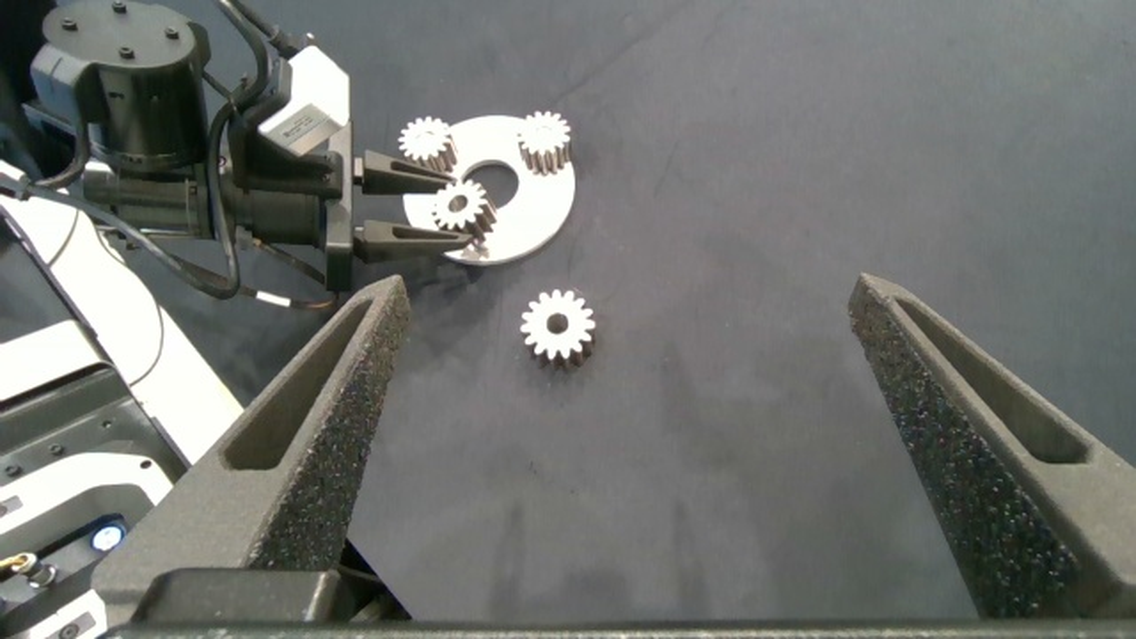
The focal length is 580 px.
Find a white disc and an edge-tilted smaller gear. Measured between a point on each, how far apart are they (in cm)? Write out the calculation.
White disc: at (535, 213), depth ~ 44.9 cm
Edge-tilted smaller gear: at (428, 148), depth ~ 44.0 cm
Difference across the image ~ 9.5 cm
Depth difference = 44.9 - 44.0 = 0.9 cm
Total distance = sqrt(difference across the image**2 + depth difference**2) = sqrt(9.5**2 + 0.9**2) = 9.5 cm
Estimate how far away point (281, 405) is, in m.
0.087
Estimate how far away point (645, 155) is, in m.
0.473
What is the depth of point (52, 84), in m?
0.244
